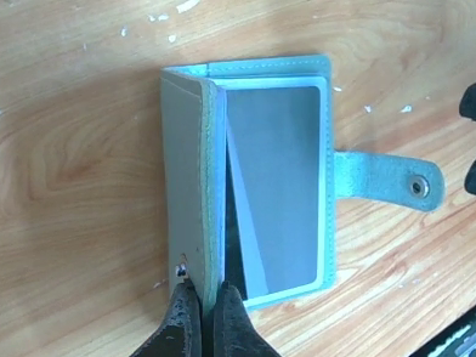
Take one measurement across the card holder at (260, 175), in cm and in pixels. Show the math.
True span ≈ 10.1 cm
Edges: (294, 58), (311, 291)
Apparent span = √((311 − 294)² + (291 − 58)²) = 234 px
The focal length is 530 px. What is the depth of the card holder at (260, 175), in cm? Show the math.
Distance = focal length × true span ÷ apparent span = 530 × 10.1 ÷ 234 = 22.9 cm
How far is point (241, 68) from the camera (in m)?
0.202
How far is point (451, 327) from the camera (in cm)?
31.9
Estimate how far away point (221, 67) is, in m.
0.198
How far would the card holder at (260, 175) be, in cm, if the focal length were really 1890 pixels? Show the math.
Distance = focal length × true span ÷ apparent span = 1890 × 10.1 ÷ 234 = 81.6 cm
